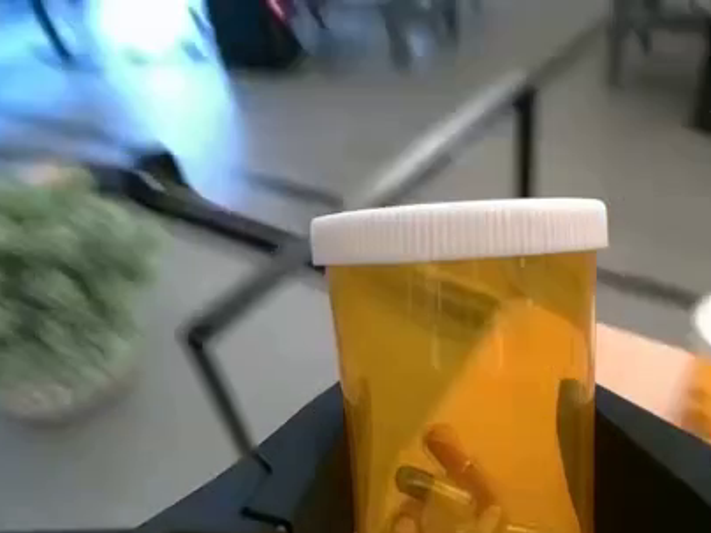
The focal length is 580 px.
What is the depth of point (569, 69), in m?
2.959
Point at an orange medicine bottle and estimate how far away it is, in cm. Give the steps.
Pixel: (463, 414)
Edge pixels: (345, 416), (593, 416)
Span in pixels = 593 - 345 = 248 px
Actual span ≈ 3.7 cm
Depth = focal length × actual span / span in pixels = 580 × 3.7 / 248 = 8.7 cm
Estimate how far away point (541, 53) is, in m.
3.157
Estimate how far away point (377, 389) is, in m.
0.083
